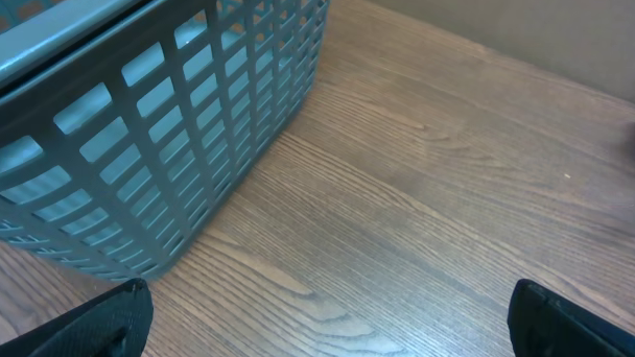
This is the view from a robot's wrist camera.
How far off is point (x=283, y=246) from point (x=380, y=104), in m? ~0.26 m
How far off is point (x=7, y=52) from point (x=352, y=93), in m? ~0.43 m
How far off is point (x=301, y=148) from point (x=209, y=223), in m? ~0.15 m
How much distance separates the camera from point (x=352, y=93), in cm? ~51 cm
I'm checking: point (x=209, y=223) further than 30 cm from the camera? yep
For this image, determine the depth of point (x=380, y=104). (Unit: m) ~0.50 m
